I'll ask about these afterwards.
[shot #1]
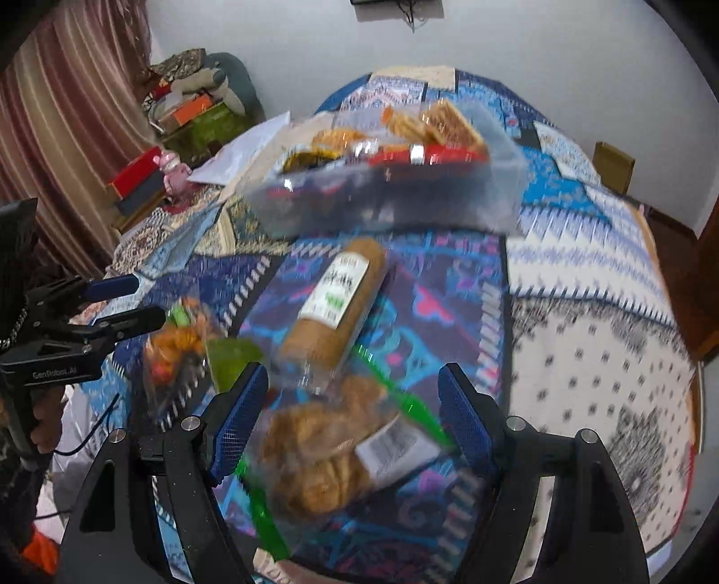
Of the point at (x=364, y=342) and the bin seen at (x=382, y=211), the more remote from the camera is the bin seen at (x=382, y=211).
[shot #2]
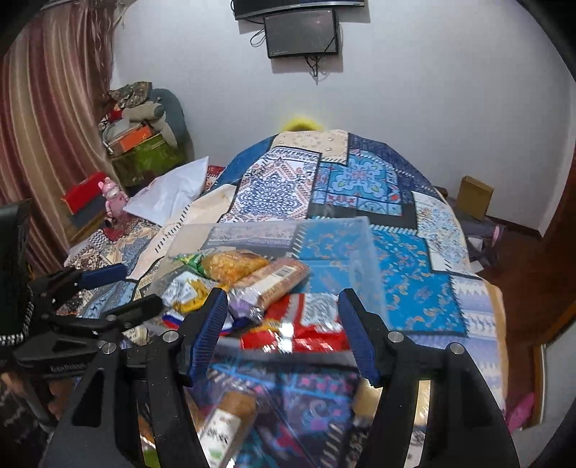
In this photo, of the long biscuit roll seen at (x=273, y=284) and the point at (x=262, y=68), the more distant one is the point at (x=262, y=68).
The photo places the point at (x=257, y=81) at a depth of 111 cm.
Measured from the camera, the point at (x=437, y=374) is 5 cm away.
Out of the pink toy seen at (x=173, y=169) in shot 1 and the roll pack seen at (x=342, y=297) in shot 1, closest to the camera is the roll pack.
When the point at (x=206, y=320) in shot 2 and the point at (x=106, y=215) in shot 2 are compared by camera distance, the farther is the point at (x=106, y=215) in shot 2.
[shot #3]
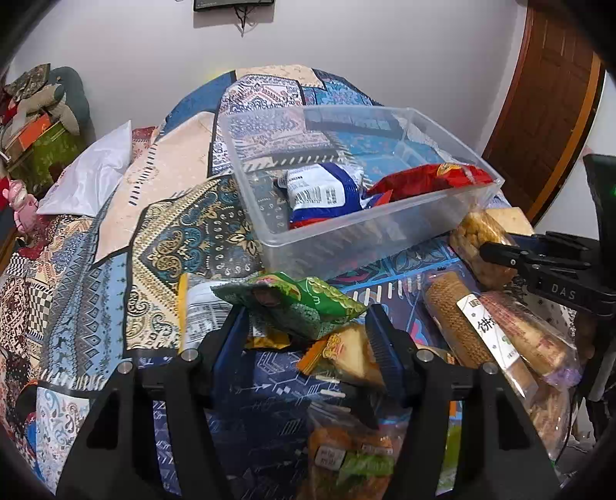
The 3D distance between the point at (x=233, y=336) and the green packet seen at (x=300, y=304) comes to 3 cm.
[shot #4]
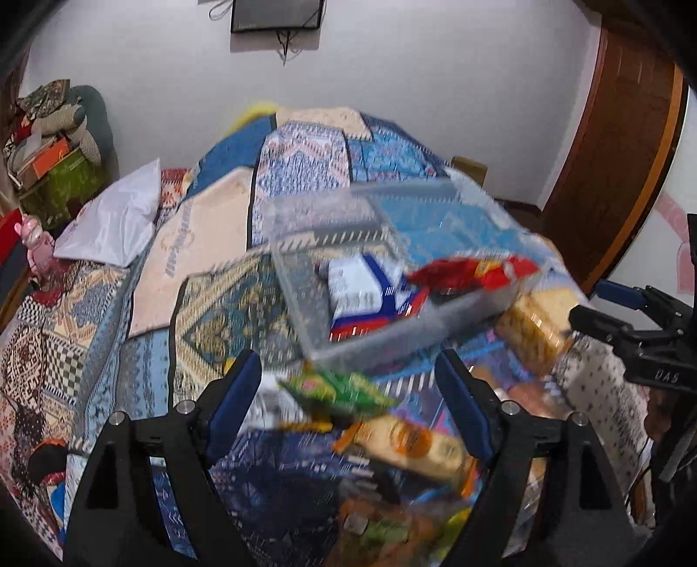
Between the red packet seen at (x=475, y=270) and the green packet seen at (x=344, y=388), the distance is 14 cm.
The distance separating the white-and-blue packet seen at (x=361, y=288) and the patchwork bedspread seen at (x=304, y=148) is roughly 37 cm.
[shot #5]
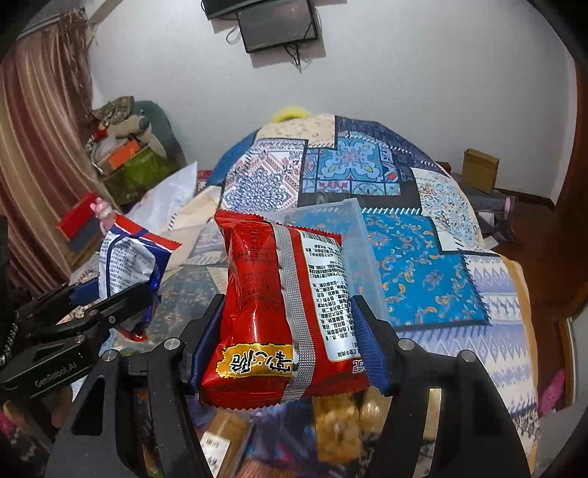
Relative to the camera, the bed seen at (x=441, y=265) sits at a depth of 24 cm.
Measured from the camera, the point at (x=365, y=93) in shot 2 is 98 cm away.
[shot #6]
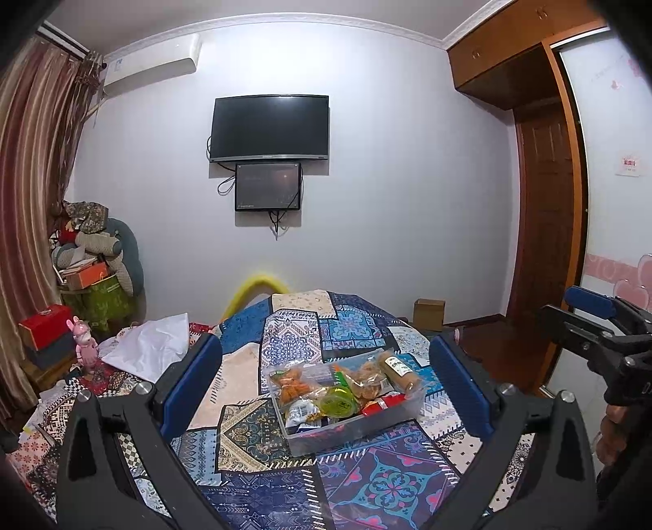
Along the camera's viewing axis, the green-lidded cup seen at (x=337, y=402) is 34 cm out.
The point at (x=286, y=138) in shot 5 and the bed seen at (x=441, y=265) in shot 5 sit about 42 cm from each other.
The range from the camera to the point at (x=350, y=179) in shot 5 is 41 cm.
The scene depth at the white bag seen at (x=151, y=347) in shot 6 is 78 cm.
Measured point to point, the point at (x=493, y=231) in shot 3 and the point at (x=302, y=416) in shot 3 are 22 cm apart.
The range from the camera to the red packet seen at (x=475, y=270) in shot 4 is 20 cm.
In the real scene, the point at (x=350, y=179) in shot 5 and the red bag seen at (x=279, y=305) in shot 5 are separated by 38 cm, point to point.
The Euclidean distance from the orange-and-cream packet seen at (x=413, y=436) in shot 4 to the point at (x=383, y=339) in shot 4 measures 7 cm.
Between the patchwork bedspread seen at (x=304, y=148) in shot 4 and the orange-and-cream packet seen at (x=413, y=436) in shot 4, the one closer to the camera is the orange-and-cream packet.
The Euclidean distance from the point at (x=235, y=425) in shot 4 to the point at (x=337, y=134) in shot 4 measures 54 cm.
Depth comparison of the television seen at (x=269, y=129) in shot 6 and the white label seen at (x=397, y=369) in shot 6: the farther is the television.
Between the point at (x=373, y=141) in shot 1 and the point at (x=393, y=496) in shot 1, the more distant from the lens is the point at (x=373, y=141) in shot 1.
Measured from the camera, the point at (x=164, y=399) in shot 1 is 18 cm away.
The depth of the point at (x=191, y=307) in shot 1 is 20 cm.
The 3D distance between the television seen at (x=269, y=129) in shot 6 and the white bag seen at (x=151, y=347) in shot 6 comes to 131 cm.
